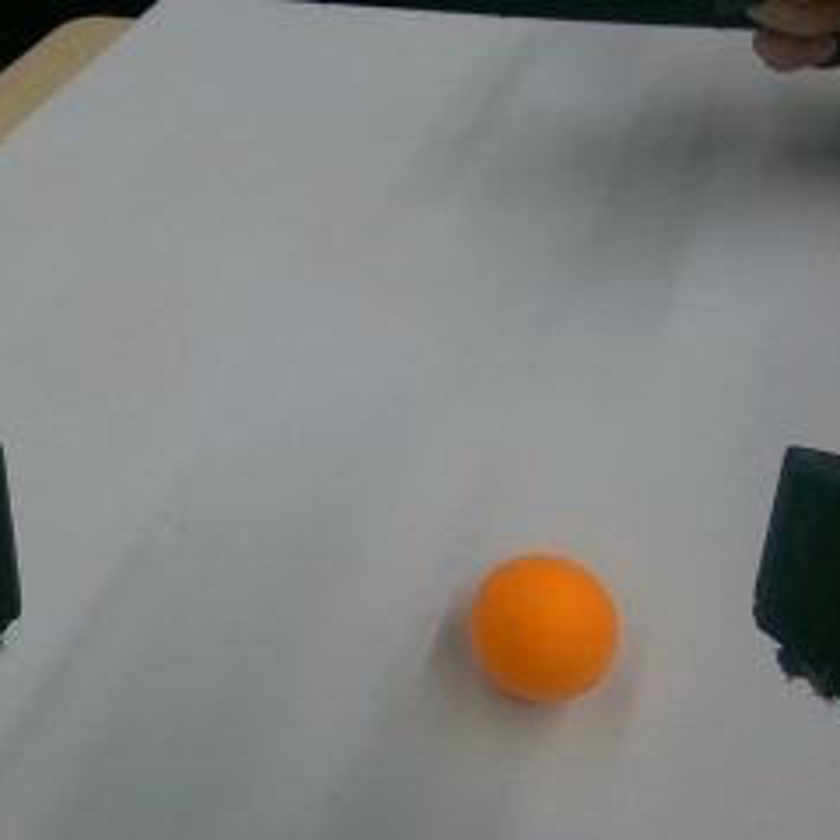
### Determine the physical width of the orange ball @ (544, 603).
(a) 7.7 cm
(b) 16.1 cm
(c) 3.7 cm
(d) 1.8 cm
c

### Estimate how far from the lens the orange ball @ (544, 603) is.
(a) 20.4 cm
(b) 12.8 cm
a

